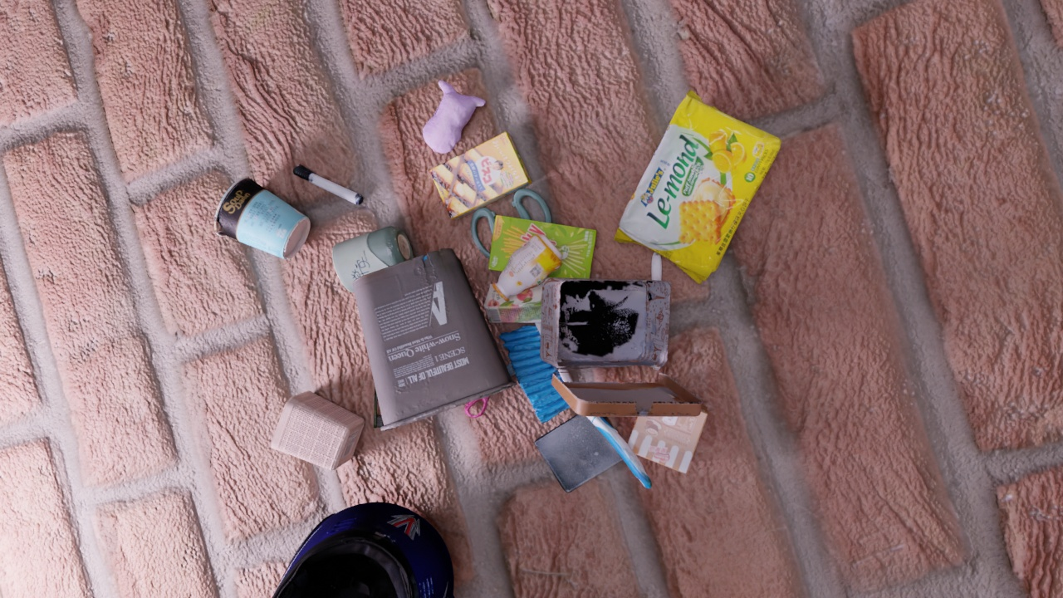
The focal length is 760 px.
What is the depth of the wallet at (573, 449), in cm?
118.3
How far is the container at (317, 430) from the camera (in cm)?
123.4
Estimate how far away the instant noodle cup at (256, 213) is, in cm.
124.1
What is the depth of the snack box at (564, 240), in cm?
116.9
